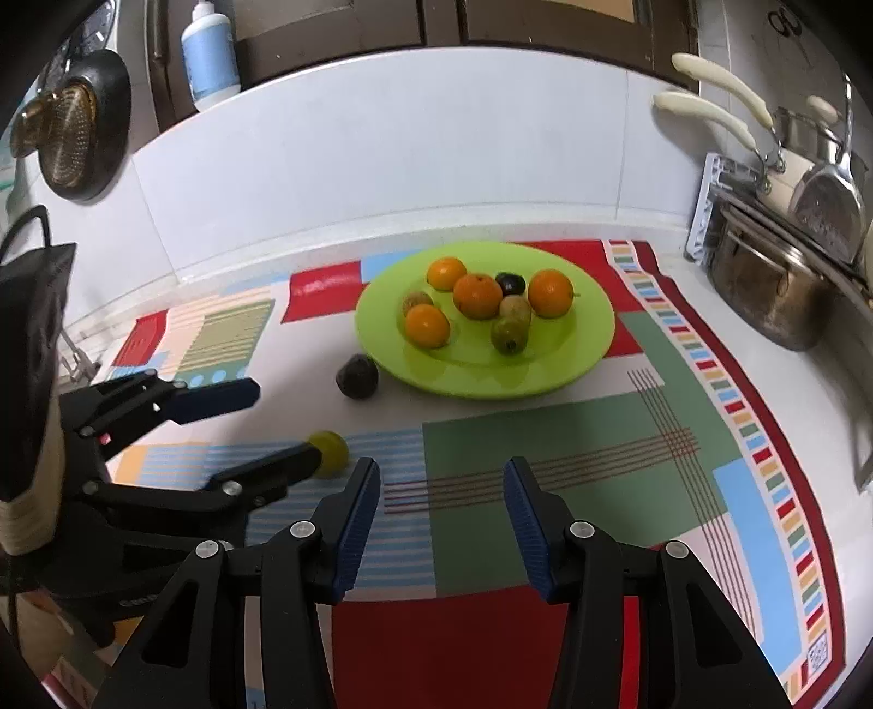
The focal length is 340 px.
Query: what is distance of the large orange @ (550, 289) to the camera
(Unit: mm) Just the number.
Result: 250
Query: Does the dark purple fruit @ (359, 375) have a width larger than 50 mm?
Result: no
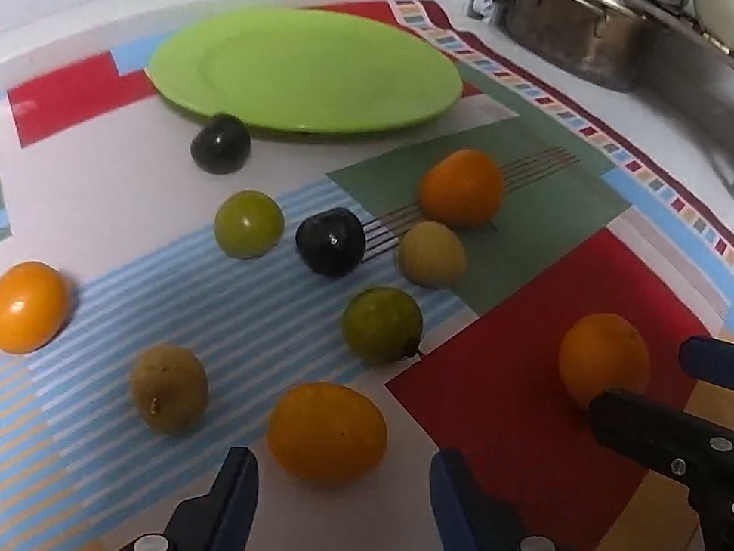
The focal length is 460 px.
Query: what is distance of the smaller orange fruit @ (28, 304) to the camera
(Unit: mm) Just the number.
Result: 137
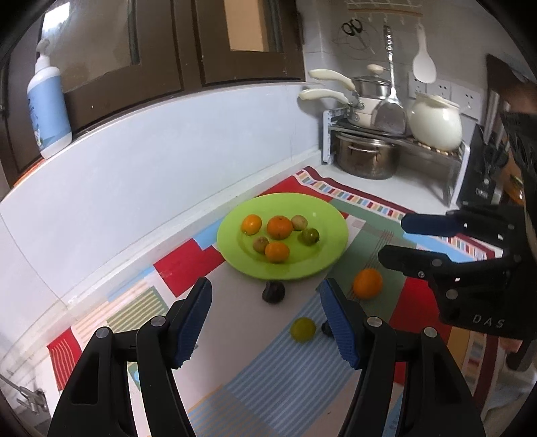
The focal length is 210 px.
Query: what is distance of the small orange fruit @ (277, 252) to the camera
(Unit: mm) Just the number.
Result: 285
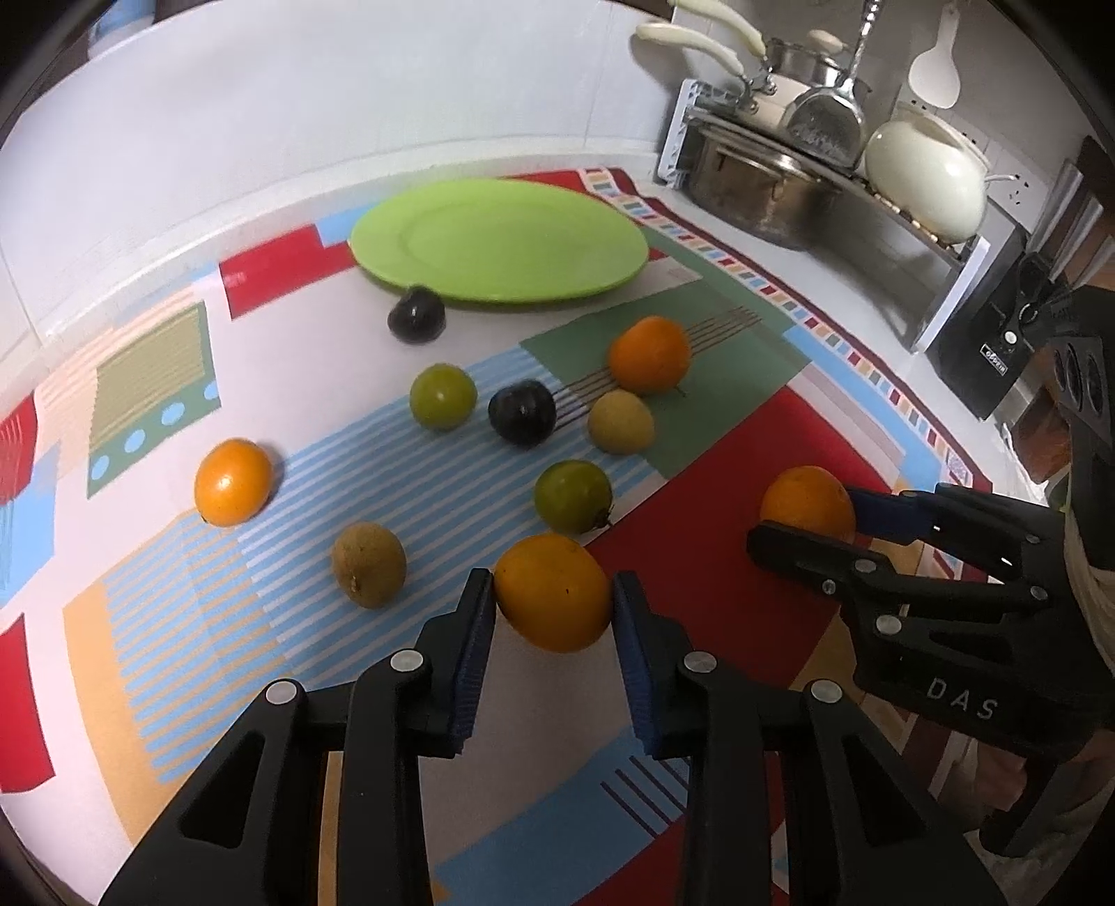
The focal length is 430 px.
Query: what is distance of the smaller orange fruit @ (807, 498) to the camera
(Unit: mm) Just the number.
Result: 134
